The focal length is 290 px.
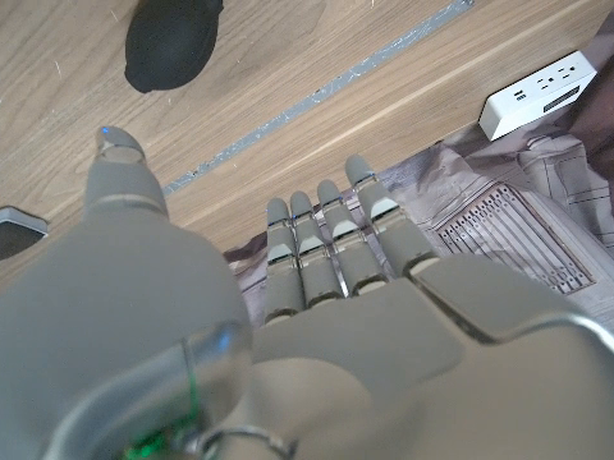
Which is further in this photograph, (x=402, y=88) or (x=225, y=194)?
(x=225, y=194)

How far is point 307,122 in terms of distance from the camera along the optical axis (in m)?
0.393

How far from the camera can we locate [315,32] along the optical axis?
0.287 meters

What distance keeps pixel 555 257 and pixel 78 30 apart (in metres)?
0.618

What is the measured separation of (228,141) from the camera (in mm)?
377

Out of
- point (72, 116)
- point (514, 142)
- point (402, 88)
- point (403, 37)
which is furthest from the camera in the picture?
point (514, 142)

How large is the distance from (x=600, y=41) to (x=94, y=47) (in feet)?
2.263

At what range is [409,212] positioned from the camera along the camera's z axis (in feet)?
1.859

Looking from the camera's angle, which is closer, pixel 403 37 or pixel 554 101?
pixel 403 37

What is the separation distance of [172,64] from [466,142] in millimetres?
541

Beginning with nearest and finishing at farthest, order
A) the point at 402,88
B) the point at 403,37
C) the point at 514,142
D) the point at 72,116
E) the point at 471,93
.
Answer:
the point at 72,116, the point at 403,37, the point at 402,88, the point at 471,93, the point at 514,142

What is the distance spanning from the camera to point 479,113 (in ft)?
1.694

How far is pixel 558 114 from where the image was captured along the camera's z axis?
0.514 m

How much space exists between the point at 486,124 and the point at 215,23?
0.490 metres

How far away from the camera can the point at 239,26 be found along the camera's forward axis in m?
0.259

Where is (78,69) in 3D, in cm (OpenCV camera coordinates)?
(-19.5, -12.6, 24.8)

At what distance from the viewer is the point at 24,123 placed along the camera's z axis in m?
0.271

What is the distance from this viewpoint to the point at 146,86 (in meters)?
0.233

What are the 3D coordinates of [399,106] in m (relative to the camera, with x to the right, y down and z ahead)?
(0.138, -0.169, 0.430)

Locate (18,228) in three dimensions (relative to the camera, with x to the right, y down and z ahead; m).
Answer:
(-0.359, -0.002, 0.356)

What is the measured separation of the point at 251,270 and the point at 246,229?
0.279ft

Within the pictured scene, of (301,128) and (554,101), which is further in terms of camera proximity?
(554,101)

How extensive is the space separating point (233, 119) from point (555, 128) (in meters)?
0.557
